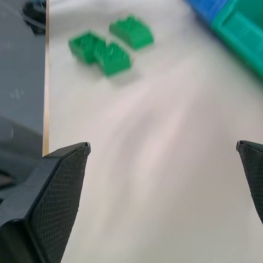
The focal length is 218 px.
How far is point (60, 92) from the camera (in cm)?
22.3
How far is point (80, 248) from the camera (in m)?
0.131
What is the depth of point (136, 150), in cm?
17.6
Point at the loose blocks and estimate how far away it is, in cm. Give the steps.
Pixel: (132, 32)
Edge pixels: (117, 20), (149, 44)
Size in the image = sqrt((149 - 117)^2 + (44 - 20)^2) = 40 px
Physical size: about 5.2 cm
Depth = focal length * physical size / size in the image = 218 * 5.2 / 40 = 28.3 cm
